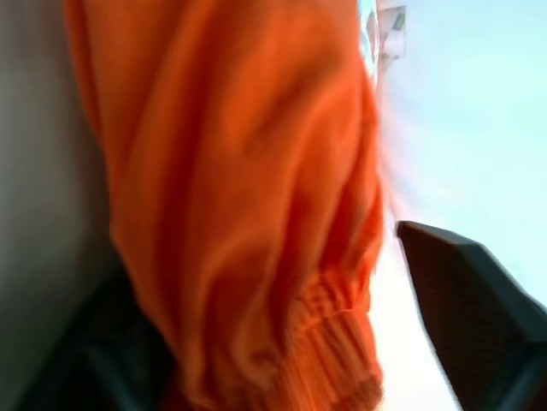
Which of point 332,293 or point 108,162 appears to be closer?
point 108,162

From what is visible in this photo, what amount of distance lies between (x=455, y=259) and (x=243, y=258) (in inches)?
1.80

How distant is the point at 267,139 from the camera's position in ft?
0.216

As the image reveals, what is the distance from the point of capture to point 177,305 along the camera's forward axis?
0.221 ft

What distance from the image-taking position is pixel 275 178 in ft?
0.218

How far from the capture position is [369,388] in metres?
0.094

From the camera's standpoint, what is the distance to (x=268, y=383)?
76mm

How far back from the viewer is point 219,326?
0.069 meters

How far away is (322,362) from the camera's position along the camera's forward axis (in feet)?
0.284

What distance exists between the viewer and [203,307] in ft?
0.223

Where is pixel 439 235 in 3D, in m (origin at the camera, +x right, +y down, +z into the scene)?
(0.041, 0.007, 0.081)

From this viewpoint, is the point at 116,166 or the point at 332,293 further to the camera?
the point at 332,293

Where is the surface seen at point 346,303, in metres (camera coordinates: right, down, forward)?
(0.022, 0.028, 0.094)

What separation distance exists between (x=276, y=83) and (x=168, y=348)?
2.30 inches

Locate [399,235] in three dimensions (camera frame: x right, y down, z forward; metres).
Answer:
(0.039, 0.009, 0.102)

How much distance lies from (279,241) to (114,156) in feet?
0.121

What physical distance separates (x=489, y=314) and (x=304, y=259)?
1.48 inches

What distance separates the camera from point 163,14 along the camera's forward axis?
6.3 cm

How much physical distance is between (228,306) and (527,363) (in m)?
0.055

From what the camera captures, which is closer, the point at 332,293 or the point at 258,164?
the point at 258,164

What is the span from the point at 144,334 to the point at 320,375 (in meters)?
0.046
